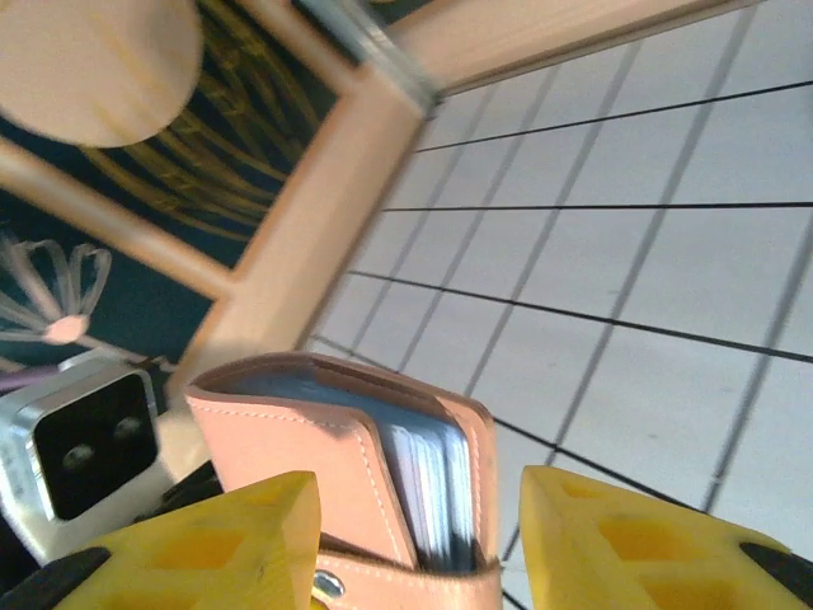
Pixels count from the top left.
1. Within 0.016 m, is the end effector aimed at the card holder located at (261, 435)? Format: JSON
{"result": false}
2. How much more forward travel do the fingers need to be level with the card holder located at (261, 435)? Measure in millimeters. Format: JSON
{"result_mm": 25}
